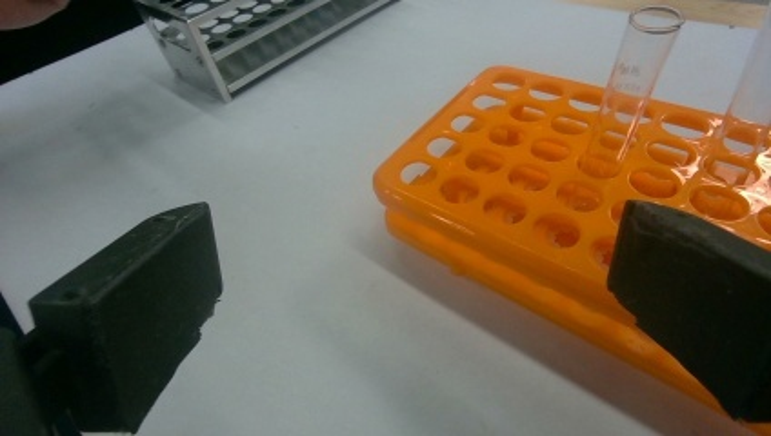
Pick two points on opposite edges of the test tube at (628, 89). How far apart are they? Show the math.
Physical size ≈ 1.6 cm
Edge pixels: (608, 81), (648, 98)
Size in the image = √((648 - 608)² + (98 - 81)²) = 43 px
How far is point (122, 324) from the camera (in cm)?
6.0
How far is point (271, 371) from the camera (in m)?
0.183
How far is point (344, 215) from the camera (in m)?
0.243
